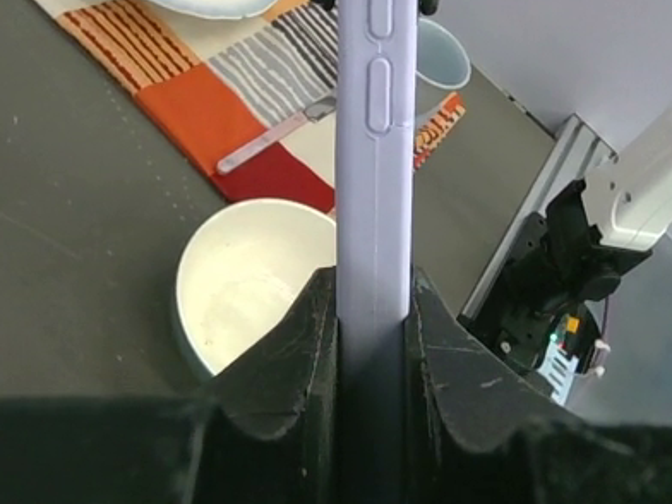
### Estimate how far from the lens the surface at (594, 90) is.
0.830 metres

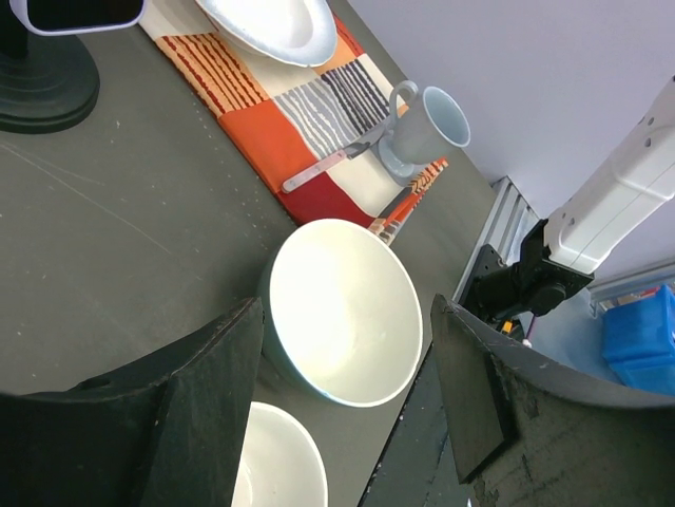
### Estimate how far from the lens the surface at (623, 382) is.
0.735 metres

